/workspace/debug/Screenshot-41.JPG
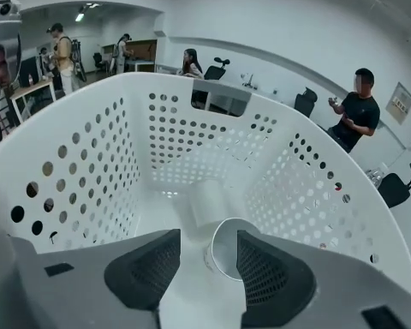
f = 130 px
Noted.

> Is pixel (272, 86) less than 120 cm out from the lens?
No.
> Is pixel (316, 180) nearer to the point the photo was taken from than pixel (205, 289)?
Yes.
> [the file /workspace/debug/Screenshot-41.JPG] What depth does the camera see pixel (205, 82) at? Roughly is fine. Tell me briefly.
Pixel (205, 82) has a depth from the camera of 15 cm.
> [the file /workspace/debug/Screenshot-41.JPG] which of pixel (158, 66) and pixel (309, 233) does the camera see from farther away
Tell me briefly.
Between pixel (158, 66) and pixel (309, 233), the object deeper in the scene is pixel (158, 66).
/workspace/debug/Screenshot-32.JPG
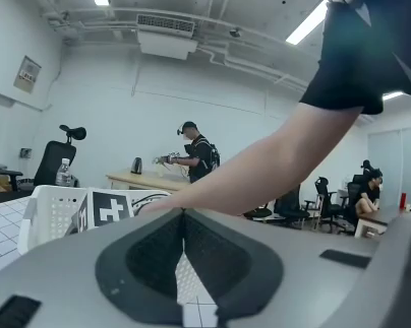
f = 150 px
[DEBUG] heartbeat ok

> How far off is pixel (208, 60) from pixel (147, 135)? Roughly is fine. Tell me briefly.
A straight line from pixel (147, 135) to pixel (208, 60) would be 208 cm long.
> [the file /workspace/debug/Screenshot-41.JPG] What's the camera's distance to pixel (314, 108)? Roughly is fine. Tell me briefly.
From the lens, pixel (314, 108) is about 174 cm away.
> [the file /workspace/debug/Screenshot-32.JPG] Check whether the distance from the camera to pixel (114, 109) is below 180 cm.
No.
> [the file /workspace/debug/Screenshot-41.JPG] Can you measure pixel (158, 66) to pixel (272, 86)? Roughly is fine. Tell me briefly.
The actual distance between pixel (158, 66) and pixel (272, 86) is close to 263 cm.
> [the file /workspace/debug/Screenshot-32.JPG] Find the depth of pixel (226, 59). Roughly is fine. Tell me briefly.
The camera is separated from pixel (226, 59) by 262 cm.
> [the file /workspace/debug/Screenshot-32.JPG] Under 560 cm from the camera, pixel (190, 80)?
Yes.
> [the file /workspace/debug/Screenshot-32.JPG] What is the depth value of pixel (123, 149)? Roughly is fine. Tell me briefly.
Seen from the camera, pixel (123, 149) lies at a depth of 237 cm.
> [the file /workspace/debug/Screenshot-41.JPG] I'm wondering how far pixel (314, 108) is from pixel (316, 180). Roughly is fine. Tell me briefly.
A string stretched from pixel (316, 180) to pixel (314, 108) would measure 256 cm.
